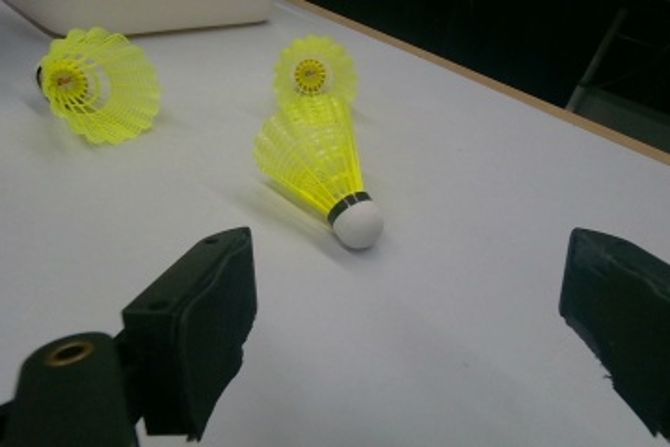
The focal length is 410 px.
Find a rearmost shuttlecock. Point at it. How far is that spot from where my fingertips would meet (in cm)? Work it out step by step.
Where the fingertips would meet: at (405, 246), depth ≈ 11.2 cm
Rearmost shuttlecock: at (315, 67), depth ≈ 30.8 cm
Ahead = object depth - fingertip depth = 30.8 - 11.2 = 19.6 cm
Right of the fingertips ≈ -5.3 cm
Down from the fingertips ≈ -12.5 cm
Straight-line distance = √(ahead² + right² + down²) = √(19.6² + (-5.3)² + (-12.5)²) = 23.8 cm
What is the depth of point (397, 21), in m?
1.57
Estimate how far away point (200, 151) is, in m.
0.26
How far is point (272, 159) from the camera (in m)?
0.23
